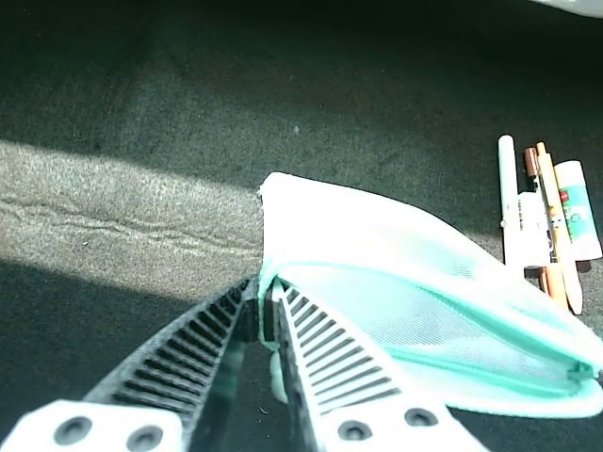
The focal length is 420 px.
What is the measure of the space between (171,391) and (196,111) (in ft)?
0.94

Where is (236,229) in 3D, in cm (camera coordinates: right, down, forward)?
(-5.0, -0.2, 31.1)

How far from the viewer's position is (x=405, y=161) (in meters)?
0.34

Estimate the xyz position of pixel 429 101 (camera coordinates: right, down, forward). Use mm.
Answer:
(106, -111, 362)

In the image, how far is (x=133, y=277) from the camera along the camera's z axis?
29.4 cm

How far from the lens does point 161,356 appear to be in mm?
98

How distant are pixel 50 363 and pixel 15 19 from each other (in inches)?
11.06

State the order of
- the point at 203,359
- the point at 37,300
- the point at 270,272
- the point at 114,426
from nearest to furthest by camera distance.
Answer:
the point at 114,426, the point at 203,359, the point at 270,272, the point at 37,300

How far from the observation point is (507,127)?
361 millimetres

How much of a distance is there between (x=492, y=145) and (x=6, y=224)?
0.37 m

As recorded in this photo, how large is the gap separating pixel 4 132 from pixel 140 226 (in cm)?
12.9

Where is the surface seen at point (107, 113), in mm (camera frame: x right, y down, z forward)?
(-151, -91, 330)

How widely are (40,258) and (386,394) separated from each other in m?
0.28

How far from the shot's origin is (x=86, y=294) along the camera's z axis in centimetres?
28.8

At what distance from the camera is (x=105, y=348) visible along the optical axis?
11.00 inches

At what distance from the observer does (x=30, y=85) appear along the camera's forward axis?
1.090ft

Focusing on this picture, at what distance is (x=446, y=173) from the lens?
34.2 centimetres

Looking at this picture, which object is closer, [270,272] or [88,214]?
[270,272]

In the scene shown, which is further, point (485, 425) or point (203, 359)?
point (485, 425)

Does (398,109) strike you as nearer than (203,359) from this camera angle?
No

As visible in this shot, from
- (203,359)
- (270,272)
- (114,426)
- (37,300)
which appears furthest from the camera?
(37,300)

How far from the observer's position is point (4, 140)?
12.41 inches

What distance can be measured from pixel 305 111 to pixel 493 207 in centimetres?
16.8
